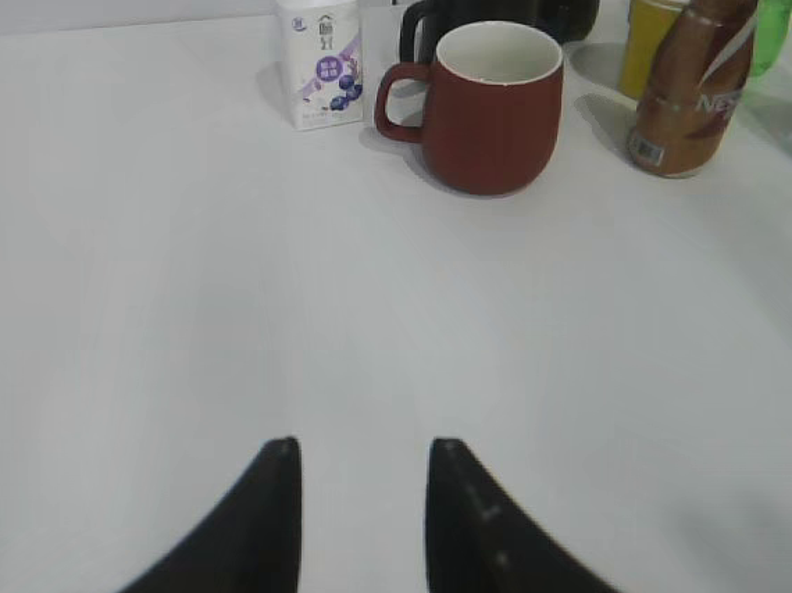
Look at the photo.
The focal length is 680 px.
Q1. In order to align with the bottle located at (703, 56), should the arm translate left or right?
A1. Going by the photo, right.

Q2. How far is the bottle located at (703, 56) in front of your fingers, counting only the gripper's forward direction?
A2. 335 mm.

